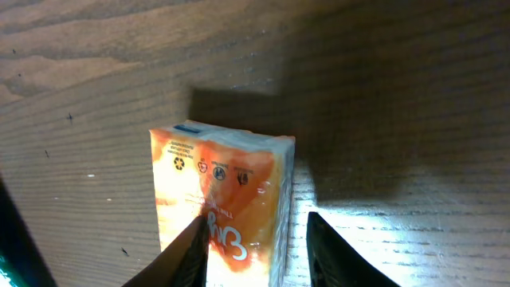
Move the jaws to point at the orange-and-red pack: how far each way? Adjust 1.0 centimeters left and 2.9 centimeters up.
